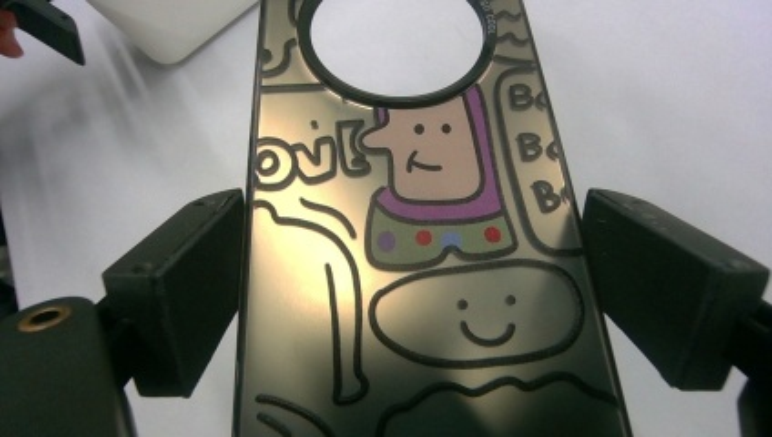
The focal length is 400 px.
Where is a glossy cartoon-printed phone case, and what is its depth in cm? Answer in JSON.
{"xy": [425, 332], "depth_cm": 8.1}
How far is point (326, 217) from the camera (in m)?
0.09
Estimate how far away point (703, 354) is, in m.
0.07
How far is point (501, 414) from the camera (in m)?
0.08
